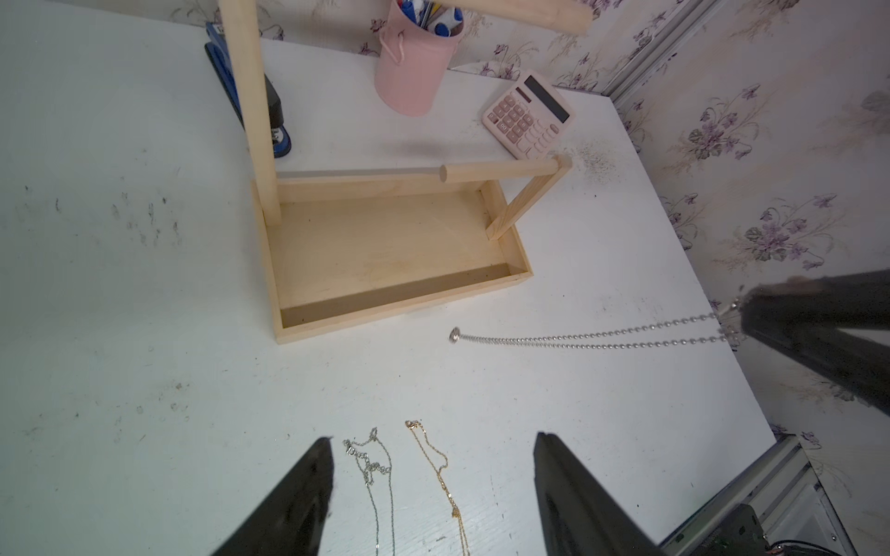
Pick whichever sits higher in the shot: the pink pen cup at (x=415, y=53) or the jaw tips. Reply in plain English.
The pink pen cup at (x=415, y=53) is higher in the shot.
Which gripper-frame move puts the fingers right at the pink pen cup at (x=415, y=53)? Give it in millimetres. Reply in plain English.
29 millimeters to the left, 142 millimeters up and 390 millimeters forward to reach the pink pen cup at (x=415, y=53).
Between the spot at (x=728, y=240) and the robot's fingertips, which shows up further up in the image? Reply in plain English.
The spot at (x=728, y=240) is further up in the image.
